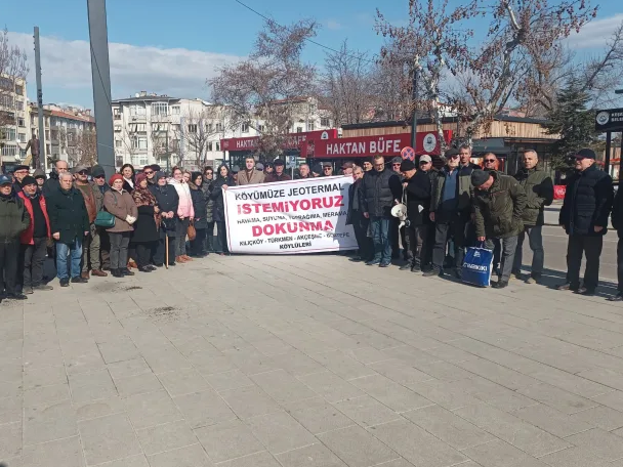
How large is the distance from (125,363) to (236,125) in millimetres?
32599

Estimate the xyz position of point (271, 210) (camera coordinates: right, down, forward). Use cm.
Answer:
(-83, -47, 1110)

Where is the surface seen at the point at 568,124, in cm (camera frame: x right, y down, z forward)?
(1333, -567, 2903)

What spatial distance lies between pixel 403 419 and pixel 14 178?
7.73 metres

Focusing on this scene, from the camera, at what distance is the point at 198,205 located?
34.7 feet

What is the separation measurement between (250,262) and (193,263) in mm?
1102

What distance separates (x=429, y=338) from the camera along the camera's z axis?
583 centimetres

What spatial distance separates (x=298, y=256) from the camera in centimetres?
1114

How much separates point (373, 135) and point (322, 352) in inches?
1002

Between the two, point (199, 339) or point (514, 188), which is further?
point (514, 188)

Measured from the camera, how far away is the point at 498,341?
5.73 m

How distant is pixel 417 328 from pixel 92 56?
840cm

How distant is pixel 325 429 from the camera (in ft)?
12.4

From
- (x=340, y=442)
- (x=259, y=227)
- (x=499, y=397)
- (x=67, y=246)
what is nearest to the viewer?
(x=340, y=442)

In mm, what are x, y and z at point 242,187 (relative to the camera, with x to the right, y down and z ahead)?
(-1413, -929, 11040)

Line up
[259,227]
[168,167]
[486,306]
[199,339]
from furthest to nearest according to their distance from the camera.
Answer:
[168,167] > [259,227] > [486,306] > [199,339]

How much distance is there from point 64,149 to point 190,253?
6745 centimetres

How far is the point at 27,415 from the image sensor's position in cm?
399

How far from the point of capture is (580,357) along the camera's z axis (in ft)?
17.2

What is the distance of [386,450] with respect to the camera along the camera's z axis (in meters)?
3.53

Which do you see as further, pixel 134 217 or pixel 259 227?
pixel 259 227

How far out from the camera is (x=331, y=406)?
4.17 metres

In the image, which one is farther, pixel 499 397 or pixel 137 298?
pixel 137 298
